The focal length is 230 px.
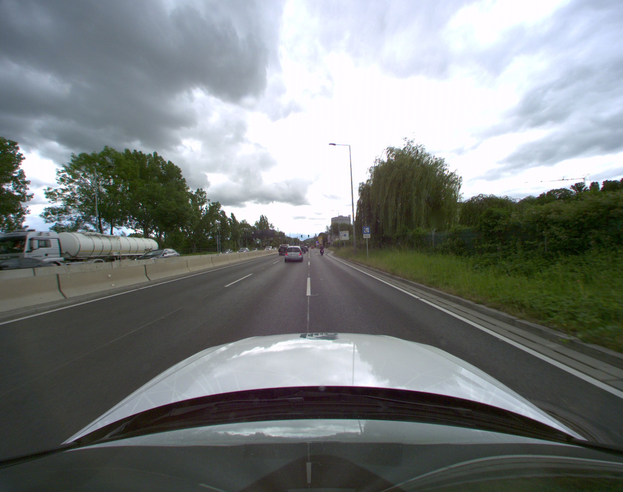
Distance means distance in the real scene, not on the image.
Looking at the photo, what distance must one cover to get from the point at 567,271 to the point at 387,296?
4749 mm

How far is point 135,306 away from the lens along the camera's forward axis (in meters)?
6.22

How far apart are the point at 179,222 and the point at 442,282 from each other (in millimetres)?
39580

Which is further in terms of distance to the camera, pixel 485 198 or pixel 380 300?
pixel 485 198

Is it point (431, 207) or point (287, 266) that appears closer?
point (287, 266)

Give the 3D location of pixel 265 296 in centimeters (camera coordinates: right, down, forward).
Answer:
(-157, 160, 733)

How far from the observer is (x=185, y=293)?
788 centimetres

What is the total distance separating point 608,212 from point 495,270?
3.03m

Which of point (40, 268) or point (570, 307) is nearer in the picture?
point (570, 307)

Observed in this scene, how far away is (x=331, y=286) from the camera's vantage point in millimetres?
8820

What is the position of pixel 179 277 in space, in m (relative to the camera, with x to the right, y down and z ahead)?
(-6.91, 1.65, 11.81)

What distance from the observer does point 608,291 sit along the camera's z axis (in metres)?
4.50

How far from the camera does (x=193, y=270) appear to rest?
46.7ft

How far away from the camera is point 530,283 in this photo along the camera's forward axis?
586 cm

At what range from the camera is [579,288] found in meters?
5.06

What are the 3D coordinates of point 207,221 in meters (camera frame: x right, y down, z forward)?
(-28.76, -6.20, 62.00)

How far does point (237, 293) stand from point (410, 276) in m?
6.64

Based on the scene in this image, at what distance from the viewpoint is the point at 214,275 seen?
1288 cm

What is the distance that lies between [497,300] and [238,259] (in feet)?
72.4

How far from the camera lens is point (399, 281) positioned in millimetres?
9655

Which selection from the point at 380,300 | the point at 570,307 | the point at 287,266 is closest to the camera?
the point at 570,307

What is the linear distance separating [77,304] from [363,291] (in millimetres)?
8333

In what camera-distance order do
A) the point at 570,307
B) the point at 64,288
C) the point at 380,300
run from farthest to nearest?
1. the point at 64,288
2. the point at 380,300
3. the point at 570,307
